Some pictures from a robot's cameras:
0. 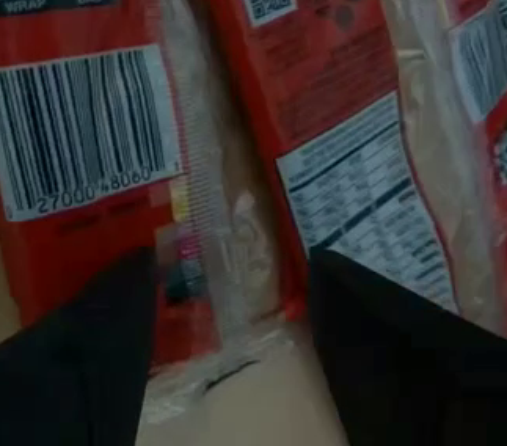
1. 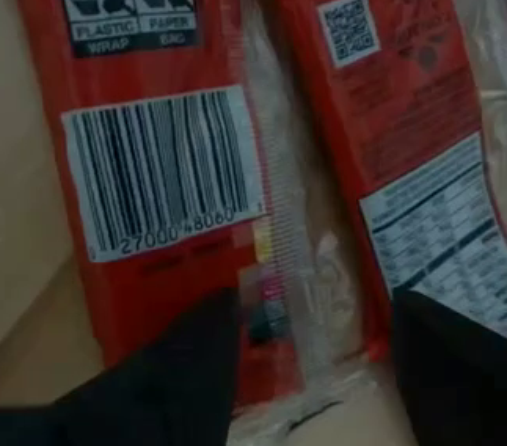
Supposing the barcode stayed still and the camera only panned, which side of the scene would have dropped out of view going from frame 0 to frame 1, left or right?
right

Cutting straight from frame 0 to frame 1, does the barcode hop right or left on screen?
right

